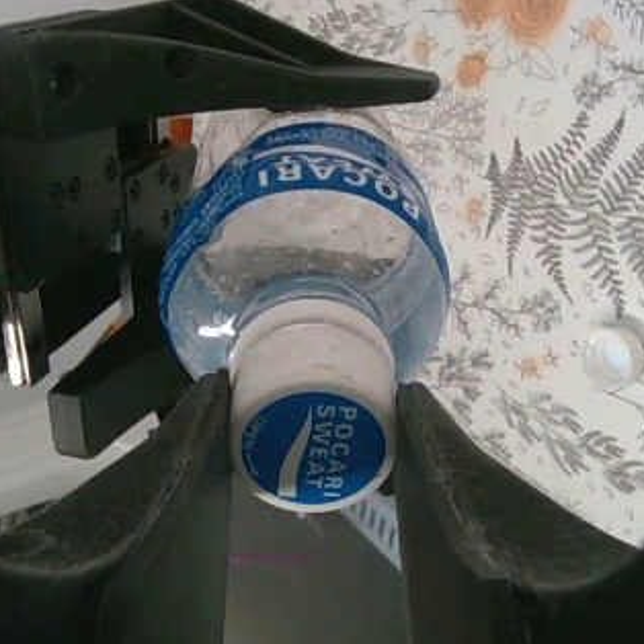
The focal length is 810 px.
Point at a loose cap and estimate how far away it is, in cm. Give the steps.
Pixel: (614, 355)
Edge pixels: (614, 327), (614, 388)
Apparent size = 388 − 327 = 61 px
Real size ≈ 3.2 cm
Distance from the camera = focal length × real size ÷ apparent size = 810 × 3.2 ÷ 61 = 42.5 cm
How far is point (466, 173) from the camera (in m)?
0.477
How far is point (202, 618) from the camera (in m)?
0.084
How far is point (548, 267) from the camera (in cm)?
43.7
